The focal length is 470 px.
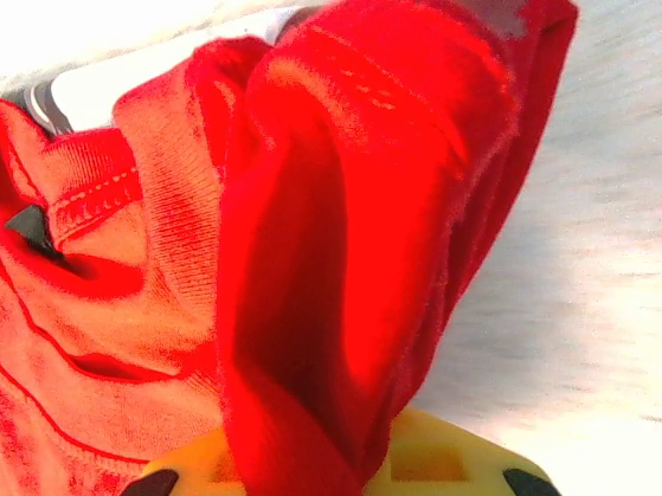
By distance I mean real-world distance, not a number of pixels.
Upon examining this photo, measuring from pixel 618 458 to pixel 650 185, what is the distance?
0.286ft

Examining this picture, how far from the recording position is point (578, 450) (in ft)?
0.49

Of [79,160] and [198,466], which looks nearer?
[198,466]

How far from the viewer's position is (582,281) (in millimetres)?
146

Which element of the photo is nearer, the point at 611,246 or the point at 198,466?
the point at 198,466

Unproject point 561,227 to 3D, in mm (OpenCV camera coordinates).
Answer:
(74, -6, 147)

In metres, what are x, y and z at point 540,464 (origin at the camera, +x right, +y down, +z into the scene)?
(0.070, 0.072, 0.153)

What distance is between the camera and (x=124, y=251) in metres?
0.14

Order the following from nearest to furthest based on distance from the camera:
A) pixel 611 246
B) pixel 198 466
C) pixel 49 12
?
pixel 198 466, pixel 611 246, pixel 49 12

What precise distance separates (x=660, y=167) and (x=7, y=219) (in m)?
0.22

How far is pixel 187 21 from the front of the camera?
6.92 inches

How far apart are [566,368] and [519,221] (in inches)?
1.97

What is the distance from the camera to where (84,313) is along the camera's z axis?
14.1cm

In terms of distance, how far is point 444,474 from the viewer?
0.231 feet

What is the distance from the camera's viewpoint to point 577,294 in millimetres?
147

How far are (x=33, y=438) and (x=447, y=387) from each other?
0.493 feet

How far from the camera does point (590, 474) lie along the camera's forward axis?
0.15 m

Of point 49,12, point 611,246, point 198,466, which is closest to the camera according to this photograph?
point 198,466

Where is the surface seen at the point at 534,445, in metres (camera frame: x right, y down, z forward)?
(0.068, 0.066, 0.154)

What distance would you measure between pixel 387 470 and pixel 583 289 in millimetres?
111

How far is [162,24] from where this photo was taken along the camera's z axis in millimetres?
179

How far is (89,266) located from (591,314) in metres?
0.16

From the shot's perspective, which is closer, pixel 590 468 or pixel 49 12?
pixel 590 468
